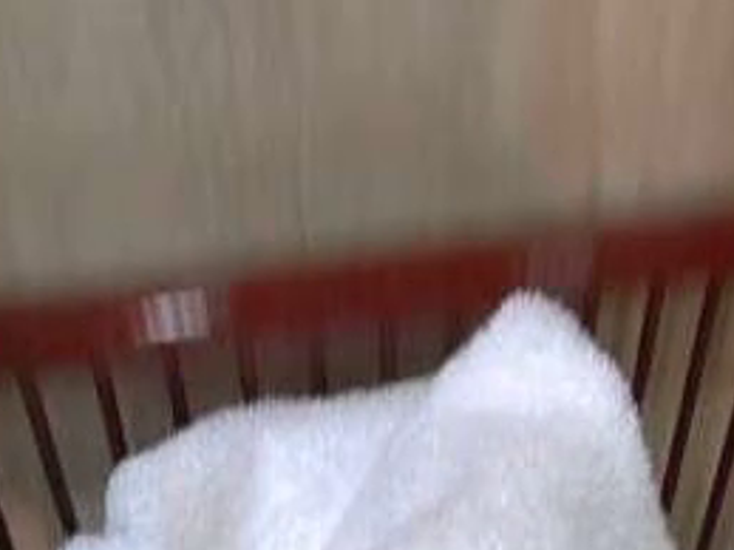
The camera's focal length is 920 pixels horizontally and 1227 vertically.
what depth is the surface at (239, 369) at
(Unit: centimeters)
24.5 centimeters
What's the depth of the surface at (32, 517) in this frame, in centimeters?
26.1 centimeters
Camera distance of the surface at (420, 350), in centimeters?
24.9 centimeters
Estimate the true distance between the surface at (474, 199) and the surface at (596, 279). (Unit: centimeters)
3.6 centimeters
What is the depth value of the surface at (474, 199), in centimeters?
25.1 centimeters
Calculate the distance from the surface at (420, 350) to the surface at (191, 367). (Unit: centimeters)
6.2 centimeters
